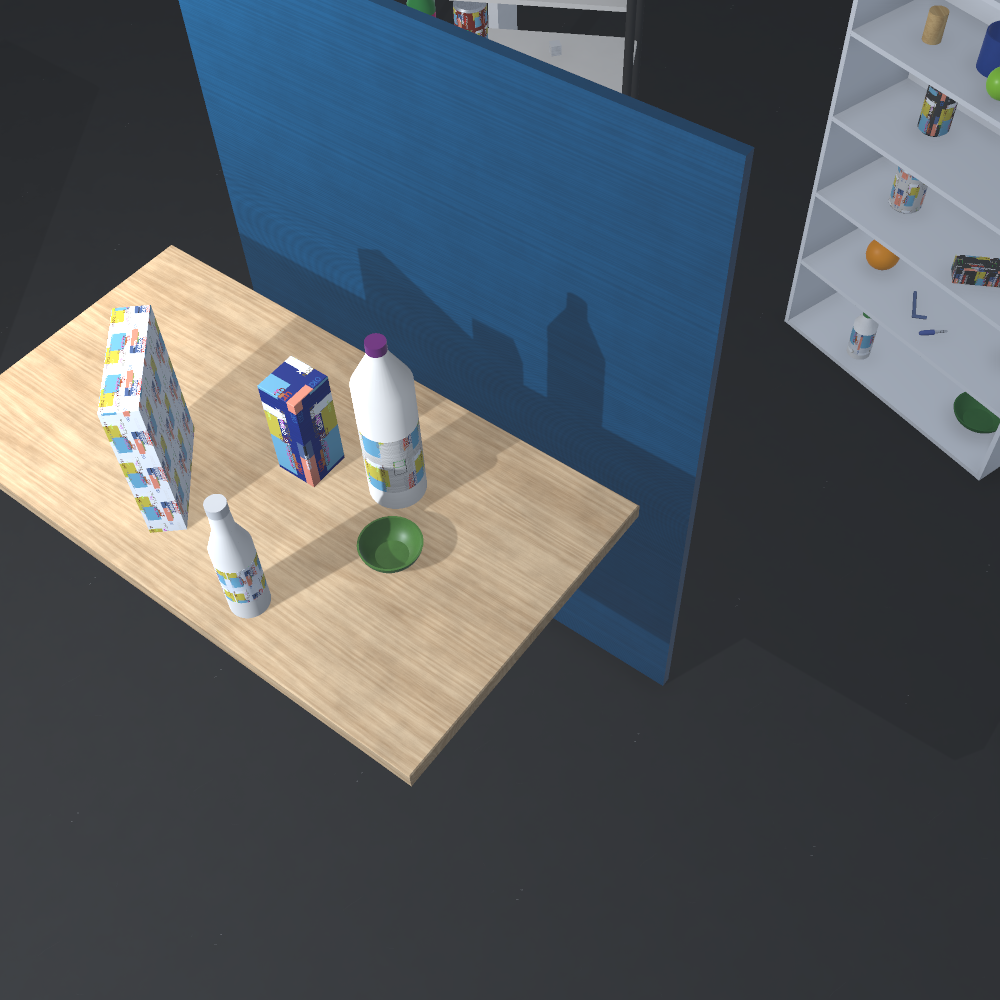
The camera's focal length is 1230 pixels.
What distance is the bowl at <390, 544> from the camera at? about 179 cm
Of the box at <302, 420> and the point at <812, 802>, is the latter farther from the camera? yes
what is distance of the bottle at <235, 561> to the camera about 162 cm
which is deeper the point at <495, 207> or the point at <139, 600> the point at <139, 600>
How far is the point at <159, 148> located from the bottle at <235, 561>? about 242 cm
